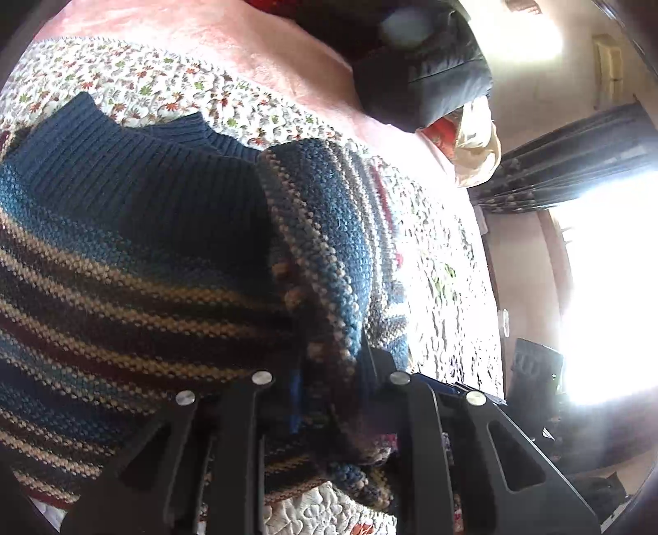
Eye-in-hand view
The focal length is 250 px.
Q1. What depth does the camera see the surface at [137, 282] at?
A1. roughly 99 millimeters

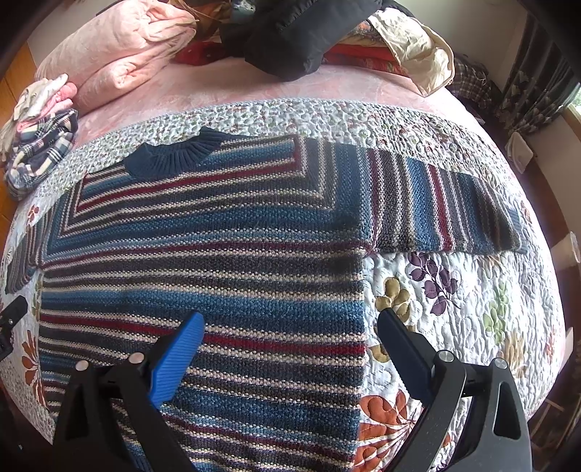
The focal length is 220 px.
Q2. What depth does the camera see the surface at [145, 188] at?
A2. roughly 268 millimeters

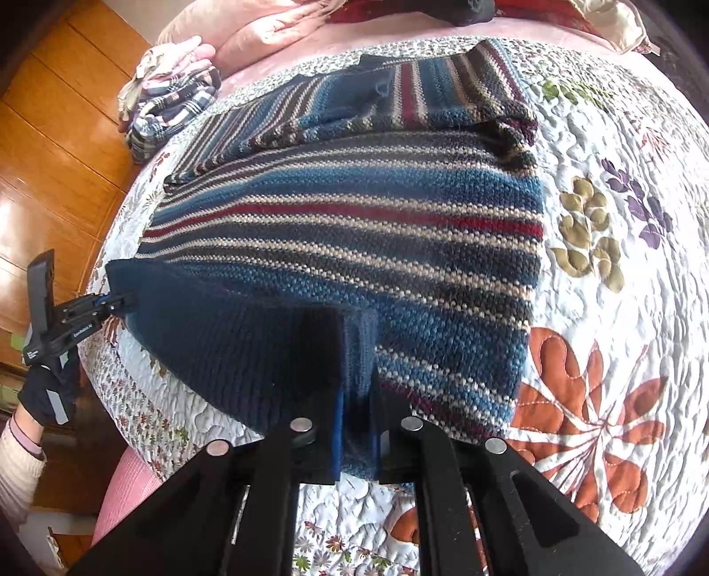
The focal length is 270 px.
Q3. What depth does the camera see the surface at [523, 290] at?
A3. roughly 120 millimeters

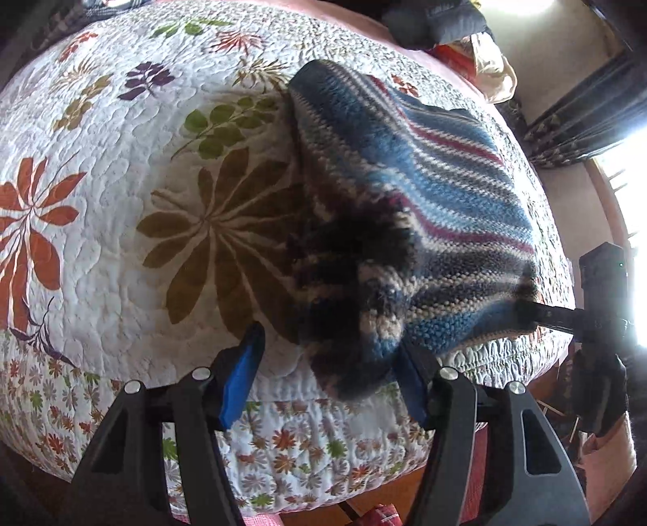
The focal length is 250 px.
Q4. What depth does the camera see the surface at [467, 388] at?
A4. roughly 66 millimeters

